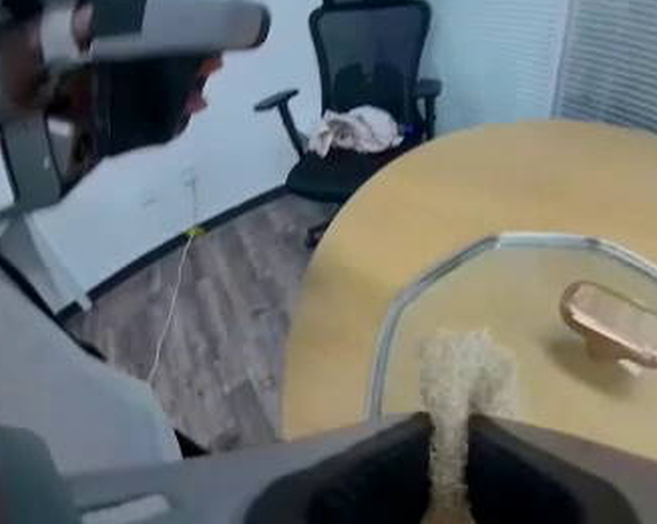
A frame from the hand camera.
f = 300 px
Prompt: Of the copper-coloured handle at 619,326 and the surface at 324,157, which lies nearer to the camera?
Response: copper-coloured handle at 619,326

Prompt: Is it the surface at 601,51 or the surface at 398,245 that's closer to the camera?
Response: surface at 398,245

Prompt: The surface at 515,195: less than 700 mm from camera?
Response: yes

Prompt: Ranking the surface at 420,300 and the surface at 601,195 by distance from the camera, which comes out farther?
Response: surface at 601,195

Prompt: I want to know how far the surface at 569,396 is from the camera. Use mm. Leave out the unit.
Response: 149

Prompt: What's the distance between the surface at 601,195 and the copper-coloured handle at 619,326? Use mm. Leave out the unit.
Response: 306

